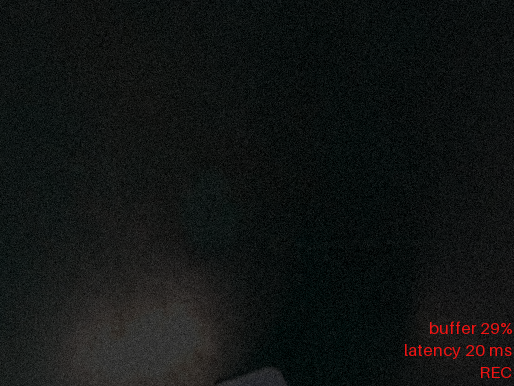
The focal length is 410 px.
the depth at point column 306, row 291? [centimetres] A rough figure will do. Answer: 8 cm
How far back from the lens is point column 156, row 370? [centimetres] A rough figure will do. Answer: 9 cm
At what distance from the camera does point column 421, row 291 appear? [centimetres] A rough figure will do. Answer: 8 cm
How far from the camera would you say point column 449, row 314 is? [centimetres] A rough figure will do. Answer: 8 cm
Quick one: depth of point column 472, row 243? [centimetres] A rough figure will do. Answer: 8 cm
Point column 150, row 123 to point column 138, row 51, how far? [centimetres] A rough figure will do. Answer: 1 cm
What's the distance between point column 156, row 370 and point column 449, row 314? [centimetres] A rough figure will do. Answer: 6 cm
